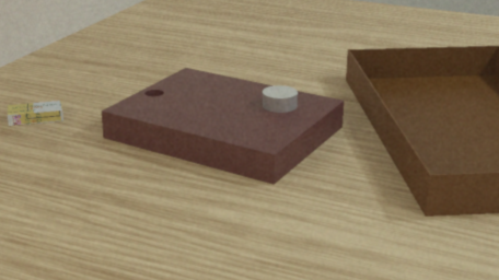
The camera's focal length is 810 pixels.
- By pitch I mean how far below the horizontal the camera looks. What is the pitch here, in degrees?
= 25
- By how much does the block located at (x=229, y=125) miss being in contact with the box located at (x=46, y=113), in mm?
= 61
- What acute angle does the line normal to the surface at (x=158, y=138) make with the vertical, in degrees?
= 90
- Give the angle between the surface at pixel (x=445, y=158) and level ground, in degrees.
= 0
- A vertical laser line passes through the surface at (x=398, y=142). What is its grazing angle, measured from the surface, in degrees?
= 0
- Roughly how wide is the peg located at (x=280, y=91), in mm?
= 34
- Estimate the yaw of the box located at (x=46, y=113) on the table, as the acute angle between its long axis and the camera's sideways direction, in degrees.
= 14
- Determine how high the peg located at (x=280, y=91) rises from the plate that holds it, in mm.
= 15
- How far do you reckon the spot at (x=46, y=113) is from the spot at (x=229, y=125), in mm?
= 200
